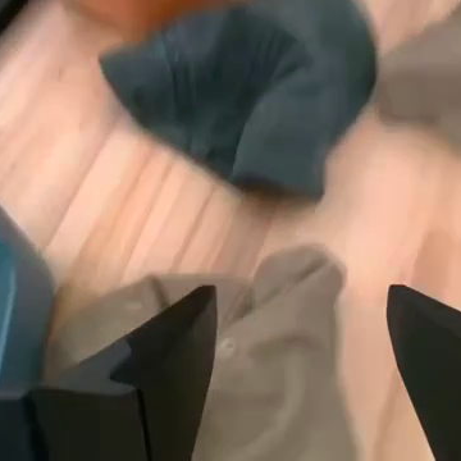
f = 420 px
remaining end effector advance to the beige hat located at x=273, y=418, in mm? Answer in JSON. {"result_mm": 66}
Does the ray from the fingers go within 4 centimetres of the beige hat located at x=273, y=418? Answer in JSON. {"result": false}
